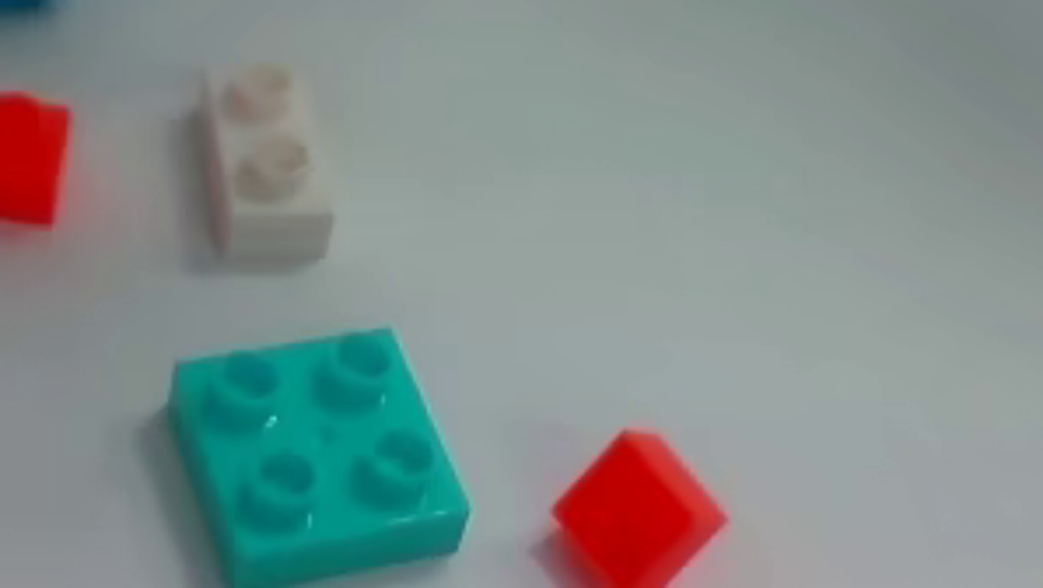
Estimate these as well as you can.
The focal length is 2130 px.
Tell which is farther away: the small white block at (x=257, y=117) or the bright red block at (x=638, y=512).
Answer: The small white block.
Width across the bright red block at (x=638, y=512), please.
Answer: 0.7 inches.
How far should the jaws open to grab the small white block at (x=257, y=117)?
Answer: 0.7 inches.
